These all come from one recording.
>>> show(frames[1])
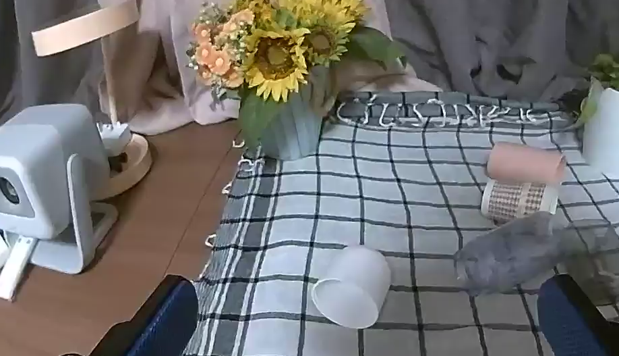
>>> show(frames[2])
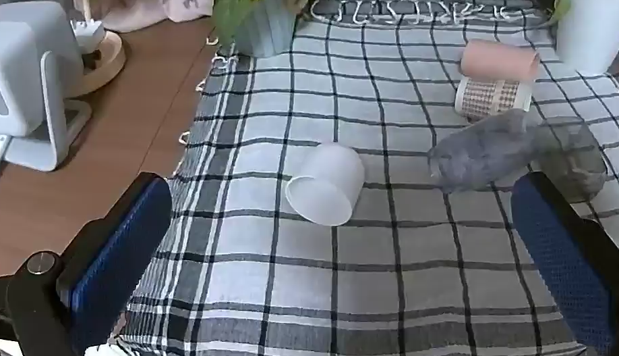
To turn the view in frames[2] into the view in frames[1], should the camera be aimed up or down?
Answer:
up
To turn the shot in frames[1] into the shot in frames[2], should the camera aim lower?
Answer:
yes
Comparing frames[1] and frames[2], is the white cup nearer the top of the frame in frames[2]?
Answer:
yes
